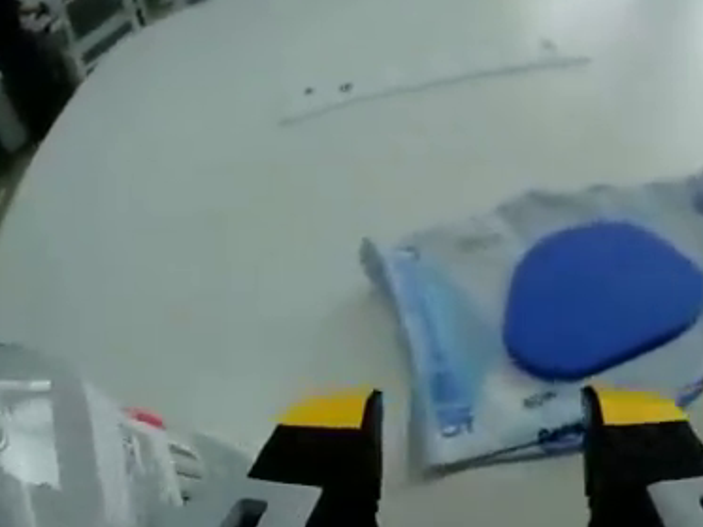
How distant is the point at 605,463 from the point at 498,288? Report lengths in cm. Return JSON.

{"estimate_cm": 11.7}

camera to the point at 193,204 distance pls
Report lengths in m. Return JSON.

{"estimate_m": 0.282}

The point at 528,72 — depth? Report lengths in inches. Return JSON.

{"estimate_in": 11.4}

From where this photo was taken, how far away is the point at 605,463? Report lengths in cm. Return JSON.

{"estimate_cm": 6.5}

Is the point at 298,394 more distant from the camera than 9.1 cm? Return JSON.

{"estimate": true}

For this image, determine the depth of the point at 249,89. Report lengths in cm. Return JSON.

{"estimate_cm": 36.6}

